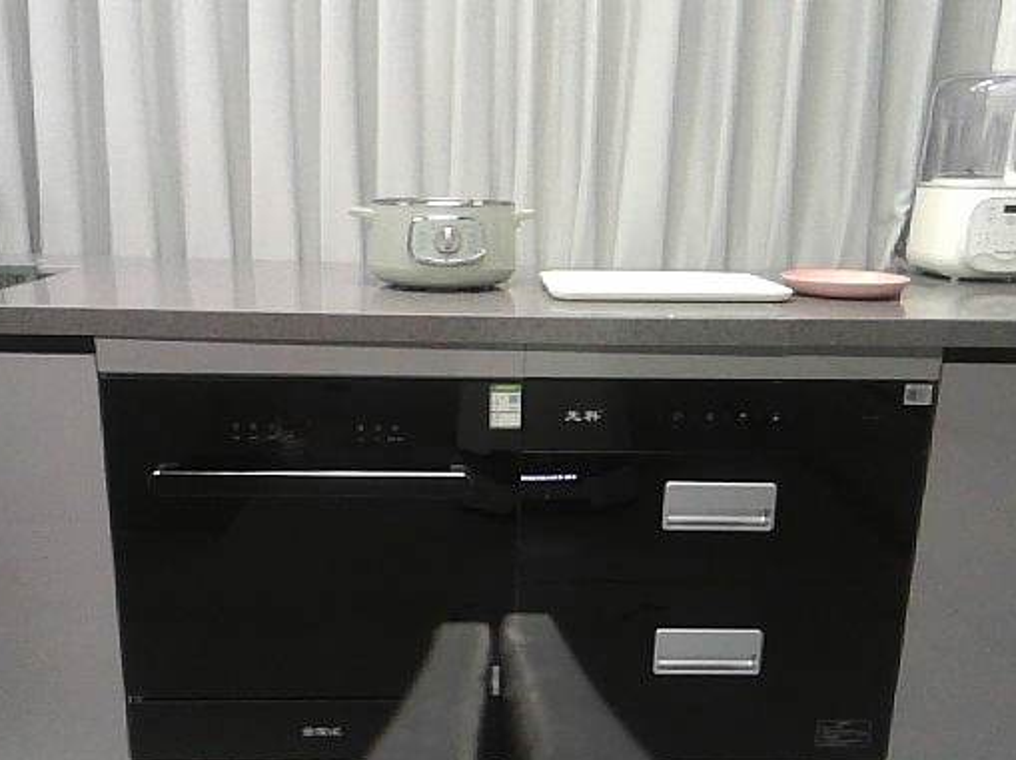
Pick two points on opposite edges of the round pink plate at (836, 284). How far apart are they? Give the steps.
Physical size ~ 17.8 cm
Endpoints: (785, 281), (904, 288)
Size in the image = sqrt((904 - 785)**2 + (288 - 281)**2) = 119 px
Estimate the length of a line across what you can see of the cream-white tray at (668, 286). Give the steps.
Physical size ~ 39.3 cm
Endpoints: (543, 286), (787, 286)
Size in the image = 787 - 543 = 244 px
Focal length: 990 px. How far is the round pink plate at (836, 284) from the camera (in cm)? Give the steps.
Depth = focal length * physical size / size in the image = 990 * 17.8 / 119 = 148.1 cm
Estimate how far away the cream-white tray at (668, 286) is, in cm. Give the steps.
Depth = focal length * physical size / size in the image = 990 * 39.3 / 244 = 159.5 cm
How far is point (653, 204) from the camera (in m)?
1.940
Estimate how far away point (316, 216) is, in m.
1.963
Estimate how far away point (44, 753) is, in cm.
152.9
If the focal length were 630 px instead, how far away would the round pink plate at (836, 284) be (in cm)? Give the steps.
Depth = focal length * physical size / size in the image = 630 * 17.8 / 119 = 94.2 cm
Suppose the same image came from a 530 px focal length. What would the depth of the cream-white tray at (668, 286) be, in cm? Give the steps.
Depth = focal length * physical size / size in the image = 530 * 39.3 / 244 = 85.4 cm
